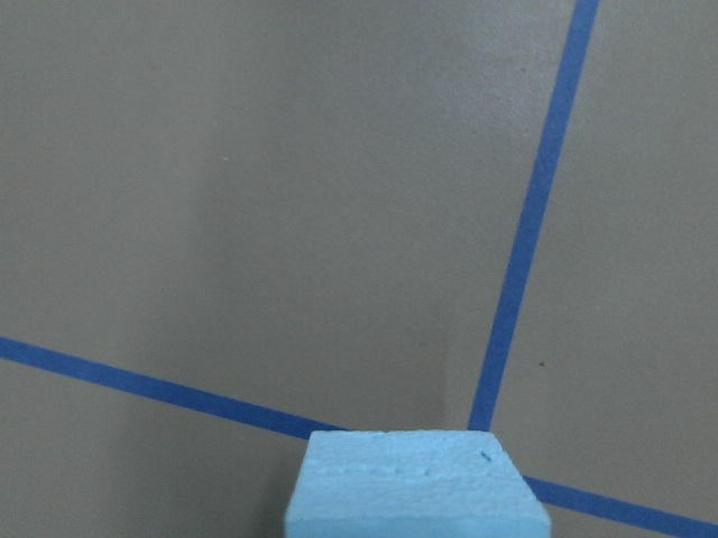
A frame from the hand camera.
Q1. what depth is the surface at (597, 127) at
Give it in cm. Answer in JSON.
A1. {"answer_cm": 23.6}

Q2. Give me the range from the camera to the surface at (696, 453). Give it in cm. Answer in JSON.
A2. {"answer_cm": 23.6}

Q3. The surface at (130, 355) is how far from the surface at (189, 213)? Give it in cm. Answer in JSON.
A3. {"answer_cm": 7.3}

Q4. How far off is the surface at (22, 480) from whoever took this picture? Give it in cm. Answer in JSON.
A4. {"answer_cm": 24.7}

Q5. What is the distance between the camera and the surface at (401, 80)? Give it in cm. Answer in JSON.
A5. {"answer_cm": 23.9}

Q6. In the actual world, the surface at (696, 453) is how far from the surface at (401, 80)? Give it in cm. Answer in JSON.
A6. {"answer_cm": 21.9}

